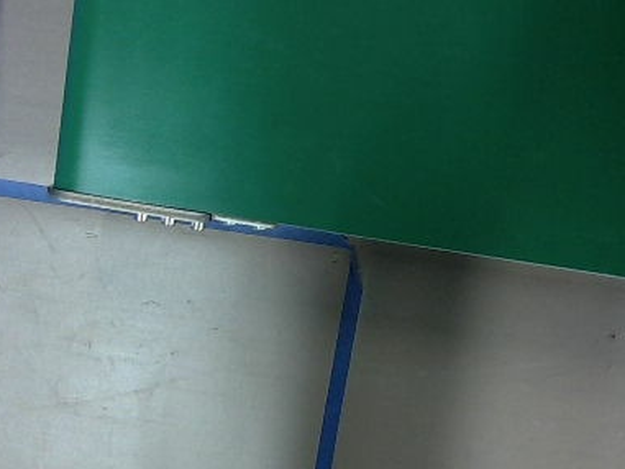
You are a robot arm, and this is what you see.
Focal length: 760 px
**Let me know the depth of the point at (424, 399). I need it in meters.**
0.465

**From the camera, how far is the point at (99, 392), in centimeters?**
45.7

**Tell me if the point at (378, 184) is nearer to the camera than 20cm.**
No

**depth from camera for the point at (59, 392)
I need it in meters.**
0.456

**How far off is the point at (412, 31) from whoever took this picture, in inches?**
14.7

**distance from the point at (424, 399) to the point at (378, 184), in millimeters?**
158

